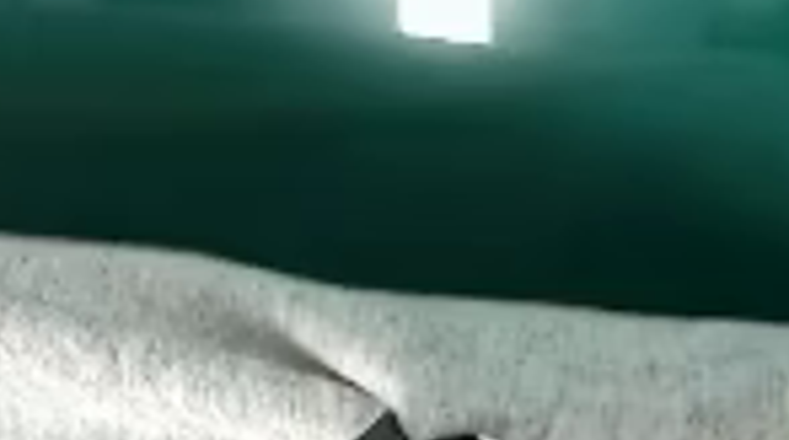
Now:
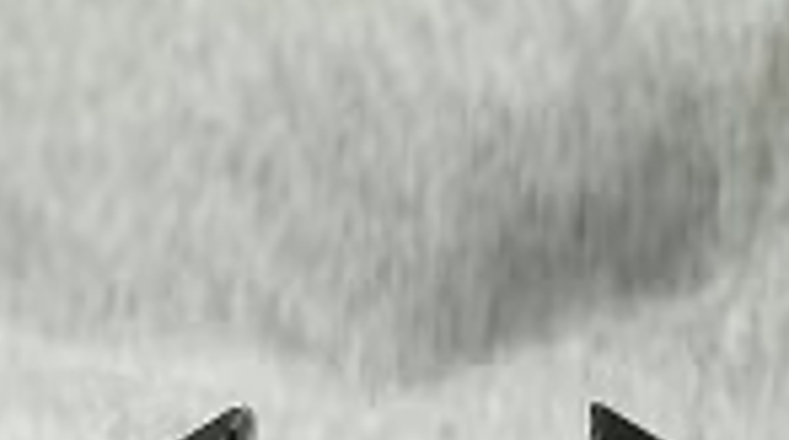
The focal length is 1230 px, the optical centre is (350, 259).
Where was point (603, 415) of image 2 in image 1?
on the gripper
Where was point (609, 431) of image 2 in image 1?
on the gripper
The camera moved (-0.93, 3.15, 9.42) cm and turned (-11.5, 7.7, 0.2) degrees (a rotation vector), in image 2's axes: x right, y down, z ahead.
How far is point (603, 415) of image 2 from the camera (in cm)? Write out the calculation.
In image 1: it moves with the camera, so can't triangulate
Estimated depth ≈ 16.0 cm
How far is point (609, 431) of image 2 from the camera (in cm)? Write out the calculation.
In image 1: it moves with the camera, so can't triangulate
Estimated depth ≈ 15.4 cm
